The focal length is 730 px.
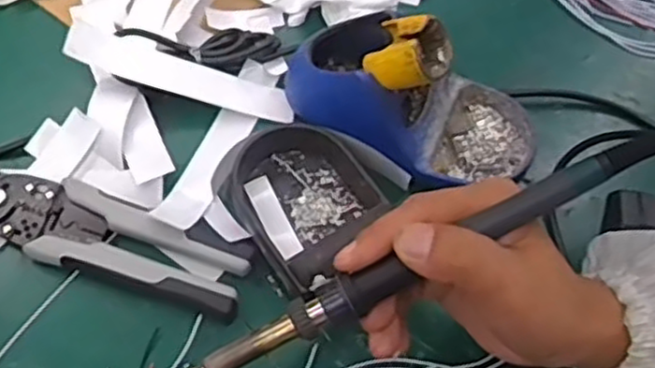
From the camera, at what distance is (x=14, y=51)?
489mm

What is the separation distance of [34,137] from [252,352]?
22.3cm

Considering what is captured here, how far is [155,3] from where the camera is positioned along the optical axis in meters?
0.503

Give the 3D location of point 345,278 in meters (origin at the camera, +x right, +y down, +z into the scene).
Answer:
(0.008, 0.042, 0.323)

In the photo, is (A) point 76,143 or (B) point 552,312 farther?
(A) point 76,143

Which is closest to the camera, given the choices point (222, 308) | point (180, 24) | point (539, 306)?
point (539, 306)

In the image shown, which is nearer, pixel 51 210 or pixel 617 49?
pixel 51 210

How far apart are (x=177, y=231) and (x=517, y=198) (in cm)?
19.1

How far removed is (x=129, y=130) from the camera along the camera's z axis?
1.493 ft

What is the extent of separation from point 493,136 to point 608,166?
14.1cm

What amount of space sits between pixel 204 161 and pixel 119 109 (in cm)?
6.2

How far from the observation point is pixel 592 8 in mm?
531

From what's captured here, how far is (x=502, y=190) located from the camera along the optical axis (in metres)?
0.342

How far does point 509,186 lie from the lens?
0.344m

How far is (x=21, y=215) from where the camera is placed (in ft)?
1.405

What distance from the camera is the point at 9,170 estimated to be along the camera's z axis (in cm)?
43.8

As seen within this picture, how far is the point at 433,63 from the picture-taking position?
1.379 feet

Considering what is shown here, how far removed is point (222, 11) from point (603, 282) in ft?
0.973

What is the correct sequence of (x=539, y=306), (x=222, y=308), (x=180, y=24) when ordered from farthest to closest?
1. (x=180, y=24)
2. (x=222, y=308)
3. (x=539, y=306)

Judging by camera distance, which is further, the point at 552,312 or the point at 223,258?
the point at 223,258

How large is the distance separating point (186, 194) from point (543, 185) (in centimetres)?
21.1

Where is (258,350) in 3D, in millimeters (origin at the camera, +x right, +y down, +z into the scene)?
(-31, 74, 324)

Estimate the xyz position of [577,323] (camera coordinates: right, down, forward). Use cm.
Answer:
(11.3, 6.3, 33.6)
